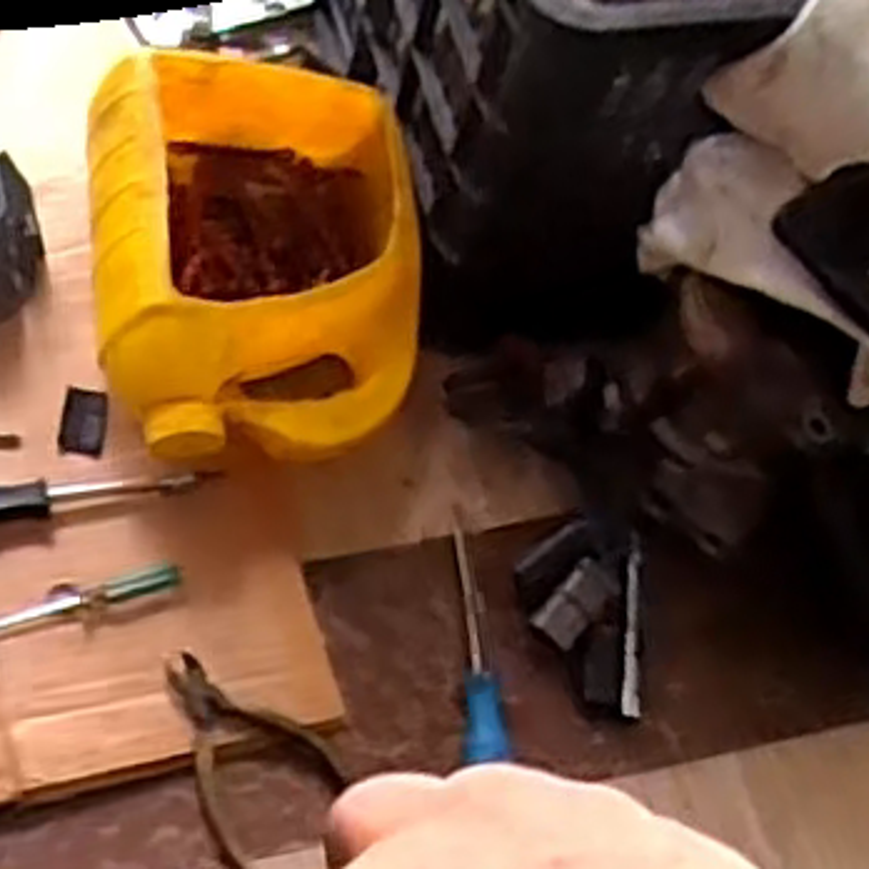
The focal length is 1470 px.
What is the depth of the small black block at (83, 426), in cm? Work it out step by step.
Opposite edges: (90, 389), (78, 455)
Physical size ≈ 3.7 cm
Apparent size = sqrt((90 - 78)^2 + (455 - 389)^2) = 67 px
Distance from the camera = focal length * physical size / apparent size = 1470 * 3.7 / 67 = 81.2 cm
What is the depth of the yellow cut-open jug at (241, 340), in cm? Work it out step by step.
Opposite edges: (194, 50), (194, 461)
Physical size ≈ 22.4 cm
Apparent size = 461 - 50 = 411 px
Distance from the camera = focal length * physical size / apparent size = 1470 * 22.4 / 411 = 80.1 cm
